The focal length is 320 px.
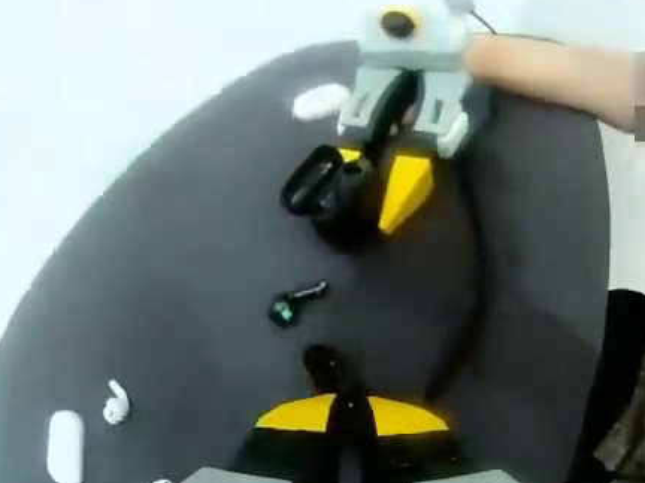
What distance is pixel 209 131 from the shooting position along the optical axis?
0.44 meters

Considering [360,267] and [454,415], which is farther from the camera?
[360,267]

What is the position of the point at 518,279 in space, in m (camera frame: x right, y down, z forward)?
(0.097, 0.019, 0.135)

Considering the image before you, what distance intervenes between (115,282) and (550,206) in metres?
0.36

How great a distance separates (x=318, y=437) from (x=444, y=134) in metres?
0.18

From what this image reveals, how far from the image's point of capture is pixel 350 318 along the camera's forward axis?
0.16 meters

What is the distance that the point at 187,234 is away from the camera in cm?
26.2

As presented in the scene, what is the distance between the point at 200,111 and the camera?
56.9 cm

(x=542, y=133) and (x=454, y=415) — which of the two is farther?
(x=542, y=133)

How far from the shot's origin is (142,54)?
48.0cm

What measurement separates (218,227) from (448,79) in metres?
0.21

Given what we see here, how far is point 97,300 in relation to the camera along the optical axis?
0.25m

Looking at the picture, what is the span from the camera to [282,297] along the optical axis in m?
0.17

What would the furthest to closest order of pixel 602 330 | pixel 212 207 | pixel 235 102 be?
pixel 235 102
pixel 212 207
pixel 602 330

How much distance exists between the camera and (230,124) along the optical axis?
0.43 meters

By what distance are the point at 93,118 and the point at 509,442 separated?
2.310 ft

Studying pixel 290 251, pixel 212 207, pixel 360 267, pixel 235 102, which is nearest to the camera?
pixel 360 267

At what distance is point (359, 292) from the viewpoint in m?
0.16

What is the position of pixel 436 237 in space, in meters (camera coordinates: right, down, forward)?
(0.064, -0.002, 0.171)

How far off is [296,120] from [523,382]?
33.7 centimetres

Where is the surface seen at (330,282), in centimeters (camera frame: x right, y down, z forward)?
(0.4, 2.3, 17.5)

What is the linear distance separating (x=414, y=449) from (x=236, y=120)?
0.46 m

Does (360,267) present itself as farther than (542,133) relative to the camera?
No
